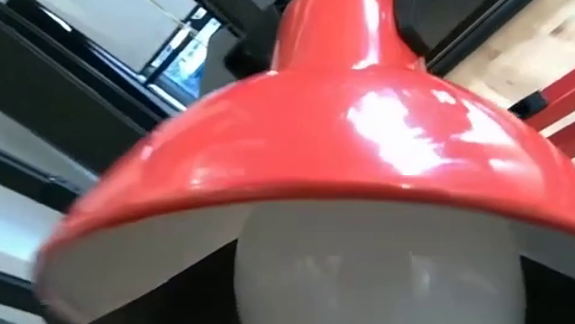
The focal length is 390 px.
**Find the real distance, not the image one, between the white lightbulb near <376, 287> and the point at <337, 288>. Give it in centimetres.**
A straight line from the white lightbulb near <376, 287> to the point at <337, 288> would be 0.7 cm long.

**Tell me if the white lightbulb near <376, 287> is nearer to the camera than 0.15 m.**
Yes

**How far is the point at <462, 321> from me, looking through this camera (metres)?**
Relative to the camera, the point at <462, 321> sits at a depth of 0.061 m.

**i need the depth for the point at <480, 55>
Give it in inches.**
The camera sees the point at <480, 55> at a depth of 19.4 in.

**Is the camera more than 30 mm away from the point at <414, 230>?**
Yes

